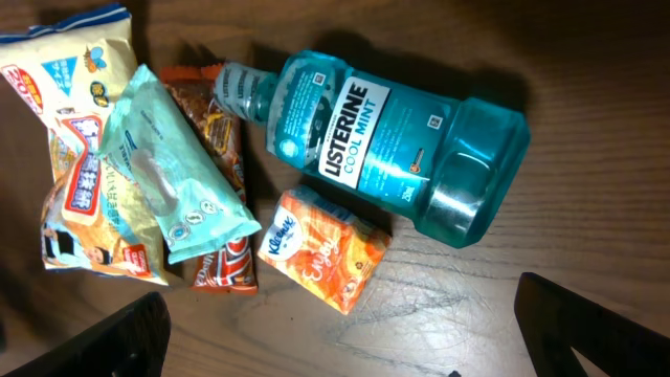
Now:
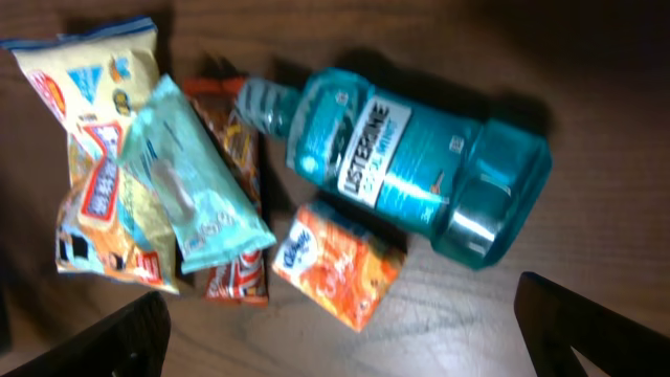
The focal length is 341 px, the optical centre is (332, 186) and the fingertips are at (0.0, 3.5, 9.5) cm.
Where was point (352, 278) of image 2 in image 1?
[337, 262]
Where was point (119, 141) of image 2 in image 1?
[100, 134]
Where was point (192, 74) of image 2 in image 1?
[169, 63]
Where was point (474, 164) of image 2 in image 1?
[453, 141]
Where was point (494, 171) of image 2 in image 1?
[473, 147]
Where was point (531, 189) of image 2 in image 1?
[510, 163]
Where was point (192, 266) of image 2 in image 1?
[178, 257]
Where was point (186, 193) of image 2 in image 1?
[168, 183]
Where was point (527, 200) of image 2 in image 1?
[506, 175]
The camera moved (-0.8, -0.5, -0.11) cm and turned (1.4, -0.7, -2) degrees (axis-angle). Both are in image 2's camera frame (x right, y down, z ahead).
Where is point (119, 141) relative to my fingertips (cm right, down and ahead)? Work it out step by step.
Match in image 1: (100, 134)
Lens distortion: small, but the shift is too small to rely on once the turn is undone
Depth by eye: about 25.8 cm
Right of the camera = (x - centre x) * depth / focal length = (119 - 332) * 25.8 / 341 = -16.1 cm
Down from the camera = (y - centre y) * depth / focal length = (141 - 186) * 25.8 / 341 = -3.4 cm
From the fingertips = (right, down, depth) - fingertips = (-16.1, -3.4, 25.8) - (0.0, 3.5, 9.5) = (-16.1, -6.9, 16.3) cm
Would the fingertips close on that exact spot? no
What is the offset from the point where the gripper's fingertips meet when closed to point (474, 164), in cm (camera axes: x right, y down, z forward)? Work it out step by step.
Match in image 1: (453, 141)
Lens distortion: small
Corrected for the turn = (453, 141) rotated by (-1.4, 0.7, 2) degrees = (459, 154)
Parallax in x = 459 - 474 = -15 px
Pixels from centre = 459 - 332 = 127 px
Depth = (focal length * move right - pixels from centre * move ahead) / parallax = (341 * (-0.8) - 127 * (-0.11)) / (-15) = (-272.8 - (-13.97)) / (-15) = -258.83 / (-15) = 17.3 cm
Right of the camera = (x - centre x) * depth / focal length = (474 - 332) * 17.3 / 341 = 7.2 cm
Down from the camera = (y - centre y) * depth / focal length = (164 - 186) * 17.3 / 341 = -1.1 cm
From the fingertips = (right, down, depth) - fingertips = (7.2, -1.1, 17.3) - (0.0, 3.5, 9.5) = (7.2, -4.6, 7.8) cm
Would the fingertips close on that exact spot? no
